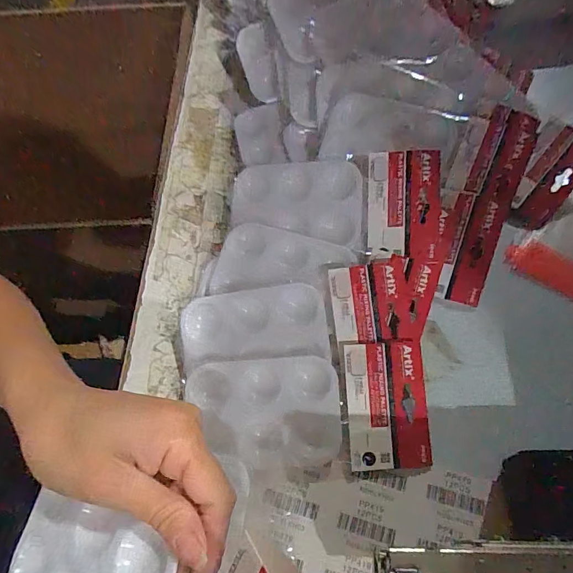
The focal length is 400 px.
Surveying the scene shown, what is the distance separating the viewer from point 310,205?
1.282 feet

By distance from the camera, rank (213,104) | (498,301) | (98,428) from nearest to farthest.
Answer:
(98,428), (498,301), (213,104)

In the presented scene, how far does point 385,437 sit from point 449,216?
21.1 centimetres

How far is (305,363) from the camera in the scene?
1.044 feet

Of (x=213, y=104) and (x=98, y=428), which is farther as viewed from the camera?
(x=213, y=104)

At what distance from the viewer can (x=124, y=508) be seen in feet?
0.547

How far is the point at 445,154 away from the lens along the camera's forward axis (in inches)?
14.92

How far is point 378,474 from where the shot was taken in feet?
0.939

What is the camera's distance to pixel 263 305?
0.344 meters

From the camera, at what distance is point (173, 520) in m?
0.166

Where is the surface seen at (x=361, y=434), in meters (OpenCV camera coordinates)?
(0.060, 0.117, 0.296)

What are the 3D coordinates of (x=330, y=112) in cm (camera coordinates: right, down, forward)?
(4.9, -17.3, 44.9)

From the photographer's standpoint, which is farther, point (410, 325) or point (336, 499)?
point (410, 325)

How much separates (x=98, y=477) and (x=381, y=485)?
8.13 inches

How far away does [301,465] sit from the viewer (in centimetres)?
29.3

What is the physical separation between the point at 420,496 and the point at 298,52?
45.4 centimetres

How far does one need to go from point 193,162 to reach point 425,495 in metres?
0.429

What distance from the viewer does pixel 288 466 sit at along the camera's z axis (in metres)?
0.294

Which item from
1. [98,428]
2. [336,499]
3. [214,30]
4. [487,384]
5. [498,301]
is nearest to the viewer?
[98,428]

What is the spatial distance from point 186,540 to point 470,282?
0.323 m

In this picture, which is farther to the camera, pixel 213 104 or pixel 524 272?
pixel 213 104

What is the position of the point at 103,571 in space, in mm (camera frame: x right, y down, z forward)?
(-93, 144, 187)

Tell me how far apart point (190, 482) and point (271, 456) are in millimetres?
134
